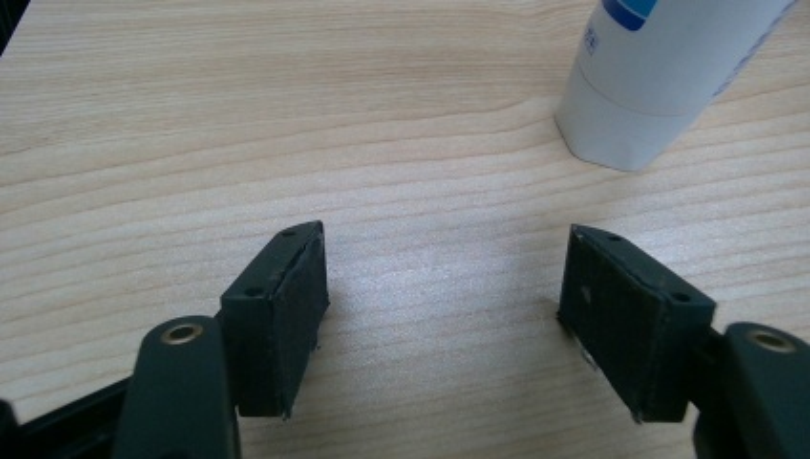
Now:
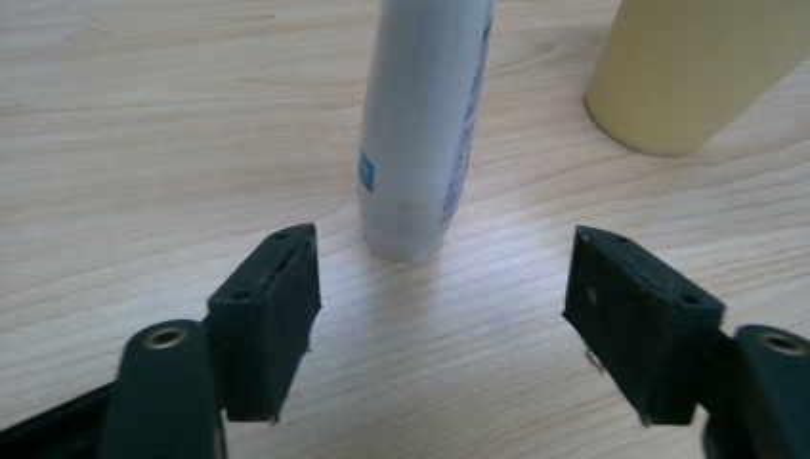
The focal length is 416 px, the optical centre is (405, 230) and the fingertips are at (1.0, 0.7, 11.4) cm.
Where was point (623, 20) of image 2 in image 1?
out of view
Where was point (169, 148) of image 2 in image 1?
[316, 25]
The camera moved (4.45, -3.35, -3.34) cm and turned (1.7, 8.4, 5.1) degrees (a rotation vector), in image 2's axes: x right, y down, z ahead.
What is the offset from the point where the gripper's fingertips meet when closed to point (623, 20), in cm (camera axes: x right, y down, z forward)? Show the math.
Same point in image 1: out of view, so can't triangulate
Depth by eye ≈ 18.8 cm
Right of the camera ≈ 10.0 cm
Down from the camera ≈ -9.6 cm
Offset = (right, down, depth) - fingertips = (10.0, -9.6, 18.8) - (1.0, 0.7, 11.4) = (9.0, -10.3, 7.4) cm
Between the fingers? no
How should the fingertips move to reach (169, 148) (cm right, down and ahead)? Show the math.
Same point in image 1: (316, 25)
Lens distortion: small
Without the rotation = (316, 25) rotated by (-1.7, -8.4, -5.1) degrees = (233, 43)
Disparity in y = 43 - 148 = -105 px
Pixels from centre = 43 - 230 = -187 px
Depth = (focal length * move down - pixels from centre * move ahead) / disparity = (416 * (-3.35) - (-187) * (-3.34)) / (-105) = (-1393.6 - 624.58) / (-105) = -2018.18 / (-105) = 19.2 cm
Right of the camera = (x - centre x) * depth / focal length = (169 - 405) * 19.2 / 416 = -10.9 cm
Down from the camera = (y - centre y) * depth / focal length = (148 - 230) * 19.2 / 416 = -3.8 cm
Offset = (right, down, depth) - fingertips = (-10.9, -3.8, 19.2) - (1.0, 0.7, 11.4) = (-11.9, -4.5, 7.8) cm
Between the fingers? no
